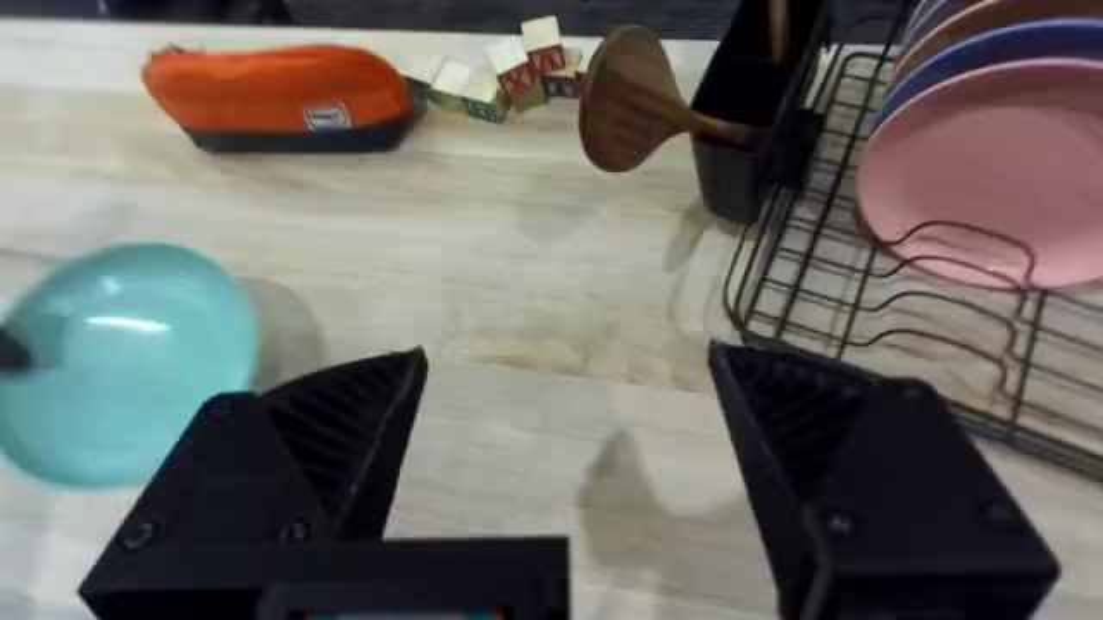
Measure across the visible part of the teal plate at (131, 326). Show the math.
Real span ≈ 16.4 cm
Edges: (128, 245), (128, 483)
Span in the image = 483 − 245 = 238 px
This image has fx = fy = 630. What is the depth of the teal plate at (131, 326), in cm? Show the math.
Distance = focal length × real span ÷ span in the image = 630 × 16.4 ÷ 238 = 43.4 cm
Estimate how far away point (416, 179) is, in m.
0.557
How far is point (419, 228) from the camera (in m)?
0.540
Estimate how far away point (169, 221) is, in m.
0.588
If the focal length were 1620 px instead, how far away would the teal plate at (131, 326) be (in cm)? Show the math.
Distance = focal length × real span ÷ span in the image = 1620 × 16.4 ÷ 238 = 111.6 cm
